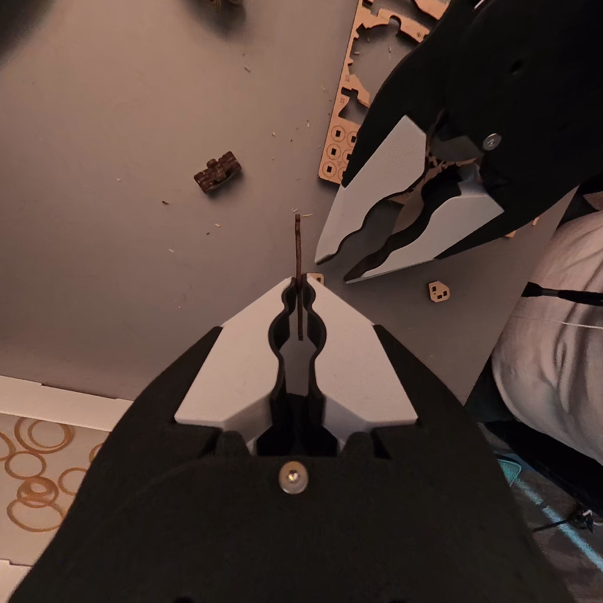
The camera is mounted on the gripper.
Operator: Under 0.2 metres from the camera, pixel (527, 215)? Reply YES or NO.
Robot: YES
Operator: What's the depth of pixel (325, 425) in this frame (metres)?
Robot: approximately 0.074 metres
Operator: the depth at pixel (82, 113) (metres)?
Robot: approximately 0.164 metres
Operator: Distance of pixel (41, 467) from the lens (metres)?
Robot: approximately 0.210 metres
Operator: distance from camera to pixel (480, 509) (metres)?
Robot: approximately 0.049 metres
